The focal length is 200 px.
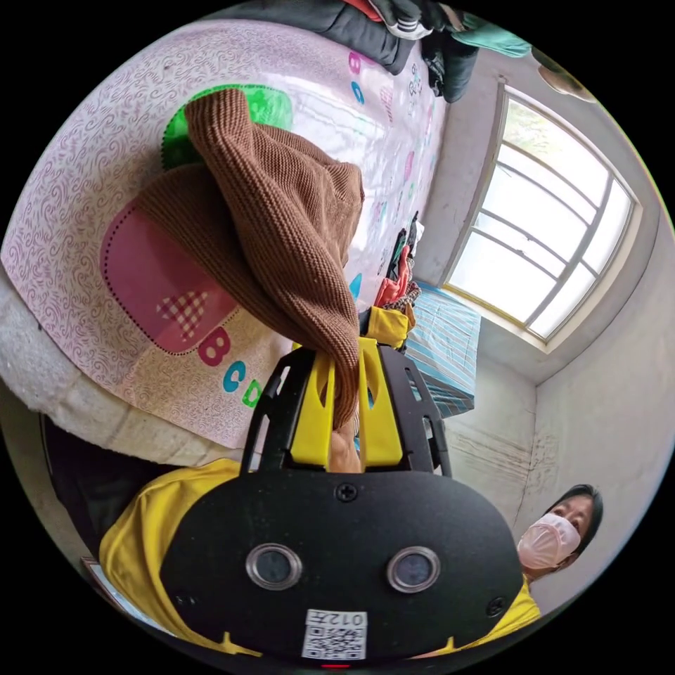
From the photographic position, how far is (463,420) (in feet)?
5.554

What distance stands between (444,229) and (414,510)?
2.090 meters

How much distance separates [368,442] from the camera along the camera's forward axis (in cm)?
6.7

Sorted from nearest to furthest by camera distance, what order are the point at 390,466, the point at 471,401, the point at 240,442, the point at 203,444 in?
the point at 390,466, the point at 203,444, the point at 240,442, the point at 471,401

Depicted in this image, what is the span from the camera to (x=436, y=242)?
5.412ft

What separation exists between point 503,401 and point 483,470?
34.51 inches

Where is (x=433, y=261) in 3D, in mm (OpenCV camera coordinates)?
(957, -827, 1793)

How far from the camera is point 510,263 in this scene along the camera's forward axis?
1500 mm

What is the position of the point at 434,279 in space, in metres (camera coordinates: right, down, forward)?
(1.022, -0.682, 1.922)

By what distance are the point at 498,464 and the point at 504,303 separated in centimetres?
176.8

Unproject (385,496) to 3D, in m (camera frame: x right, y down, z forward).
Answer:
(0.013, 0.043, 0.045)

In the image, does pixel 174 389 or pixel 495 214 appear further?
pixel 495 214

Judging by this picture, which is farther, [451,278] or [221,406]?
[451,278]

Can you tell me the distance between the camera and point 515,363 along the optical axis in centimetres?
192.8

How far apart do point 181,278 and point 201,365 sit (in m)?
0.087

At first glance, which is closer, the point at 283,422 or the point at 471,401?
the point at 283,422

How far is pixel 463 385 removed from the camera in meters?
1.286

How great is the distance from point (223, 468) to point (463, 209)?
2.173 m

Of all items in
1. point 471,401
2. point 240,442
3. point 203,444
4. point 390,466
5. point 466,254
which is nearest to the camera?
point 390,466

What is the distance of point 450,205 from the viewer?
135.8 centimetres

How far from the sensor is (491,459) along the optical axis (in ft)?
4.752

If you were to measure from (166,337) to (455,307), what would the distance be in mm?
2148

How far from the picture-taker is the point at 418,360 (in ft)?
4.554
